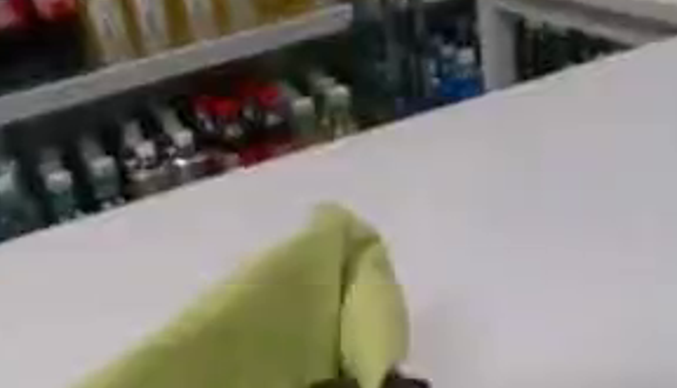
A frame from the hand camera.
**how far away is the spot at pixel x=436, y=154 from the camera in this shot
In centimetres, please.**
around 56.3 cm

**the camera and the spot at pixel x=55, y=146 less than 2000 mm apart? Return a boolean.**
true

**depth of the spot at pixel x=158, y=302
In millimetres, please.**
around 440 mm

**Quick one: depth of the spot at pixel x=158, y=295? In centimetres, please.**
around 44.8 cm

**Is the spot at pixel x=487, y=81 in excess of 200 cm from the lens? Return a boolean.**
false

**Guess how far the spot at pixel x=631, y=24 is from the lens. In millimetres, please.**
around 927 mm

